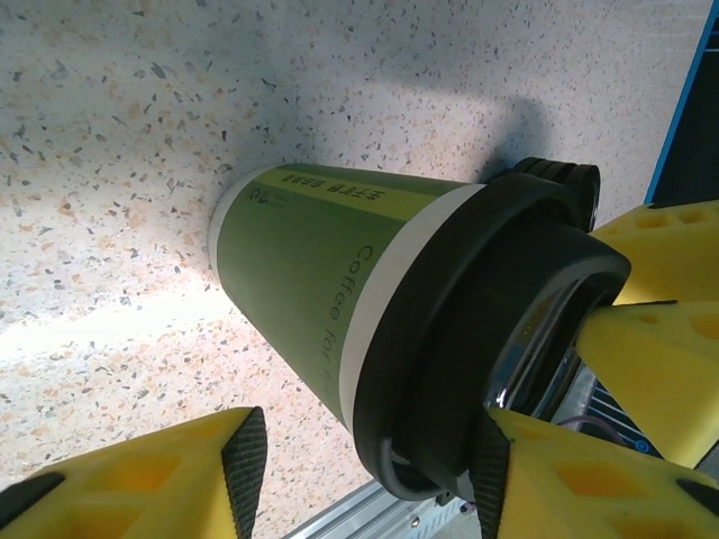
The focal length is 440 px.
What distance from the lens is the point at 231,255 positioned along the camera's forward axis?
0.487 feet

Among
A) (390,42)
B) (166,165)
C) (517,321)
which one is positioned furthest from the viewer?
(390,42)

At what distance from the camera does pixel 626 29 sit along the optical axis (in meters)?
0.350

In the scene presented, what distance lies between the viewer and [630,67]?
14.99 inches

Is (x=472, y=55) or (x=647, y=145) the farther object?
(x=647, y=145)

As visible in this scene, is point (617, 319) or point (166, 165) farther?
point (166, 165)

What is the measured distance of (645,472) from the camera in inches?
2.47

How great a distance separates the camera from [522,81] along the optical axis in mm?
276

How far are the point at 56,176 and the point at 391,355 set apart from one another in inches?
4.54

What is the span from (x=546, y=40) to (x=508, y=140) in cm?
6.7

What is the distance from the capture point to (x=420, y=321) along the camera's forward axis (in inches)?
3.31

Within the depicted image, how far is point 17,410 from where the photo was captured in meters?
0.143

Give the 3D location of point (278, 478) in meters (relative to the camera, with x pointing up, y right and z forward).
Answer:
(-0.118, -0.046, 0.244)

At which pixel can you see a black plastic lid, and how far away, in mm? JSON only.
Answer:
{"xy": [494, 337], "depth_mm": 83}

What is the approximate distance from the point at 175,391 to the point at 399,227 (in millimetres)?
135

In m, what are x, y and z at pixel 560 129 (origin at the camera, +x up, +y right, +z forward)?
(0.106, 0.152, 0.330)

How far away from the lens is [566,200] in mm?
102

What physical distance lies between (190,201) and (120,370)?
0.068 metres
